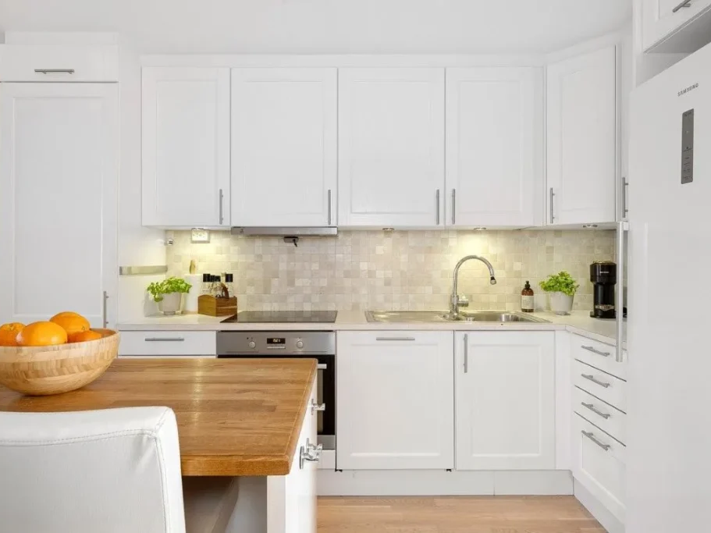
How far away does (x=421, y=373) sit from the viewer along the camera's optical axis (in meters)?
2.66

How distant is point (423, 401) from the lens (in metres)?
2.66

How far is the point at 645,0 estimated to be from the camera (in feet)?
5.93

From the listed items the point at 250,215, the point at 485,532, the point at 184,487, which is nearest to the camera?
the point at 184,487

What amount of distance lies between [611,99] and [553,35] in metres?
0.45

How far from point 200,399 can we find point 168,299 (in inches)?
76.3

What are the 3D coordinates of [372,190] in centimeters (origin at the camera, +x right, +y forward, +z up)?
(10, 287, 44)

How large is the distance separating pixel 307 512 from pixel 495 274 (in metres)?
2.19

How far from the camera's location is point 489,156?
113 inches

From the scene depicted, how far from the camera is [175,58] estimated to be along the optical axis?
2865 mm

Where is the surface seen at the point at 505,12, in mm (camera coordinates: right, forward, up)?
(719, 2403, 1222)

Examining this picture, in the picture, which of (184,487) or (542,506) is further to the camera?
(542,506)

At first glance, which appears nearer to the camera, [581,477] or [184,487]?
[184,487]

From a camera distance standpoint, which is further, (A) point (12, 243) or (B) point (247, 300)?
(B) point (247, 300)

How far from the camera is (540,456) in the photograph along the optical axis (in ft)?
8.70

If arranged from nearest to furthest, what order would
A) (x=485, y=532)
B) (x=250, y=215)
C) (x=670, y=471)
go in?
(x=670, y=471) < (x=485, y=532) < (x=250, y=215)

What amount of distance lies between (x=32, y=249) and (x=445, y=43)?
2.45 metres

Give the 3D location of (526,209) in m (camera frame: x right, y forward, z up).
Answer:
(0.98, 2.86, 0.33)

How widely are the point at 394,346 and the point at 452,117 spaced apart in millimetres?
1337

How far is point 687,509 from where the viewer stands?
4.86ft

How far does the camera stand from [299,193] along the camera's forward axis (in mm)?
2869

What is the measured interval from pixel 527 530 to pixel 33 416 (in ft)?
7.63

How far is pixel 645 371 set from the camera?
5.64 feet
